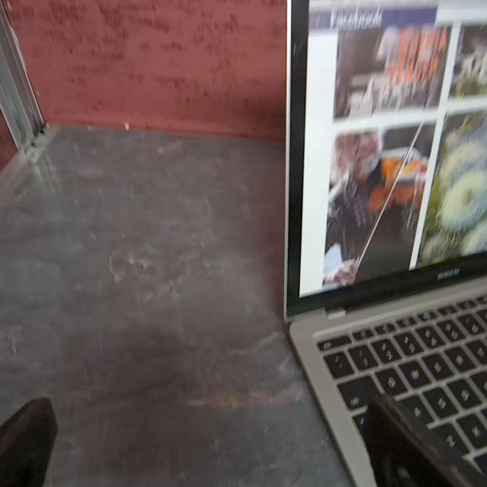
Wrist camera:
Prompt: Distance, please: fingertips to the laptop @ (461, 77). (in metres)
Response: Approximately 0.248 m.

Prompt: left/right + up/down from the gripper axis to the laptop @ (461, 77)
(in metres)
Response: Right 0.165 m and up 0.075 m.

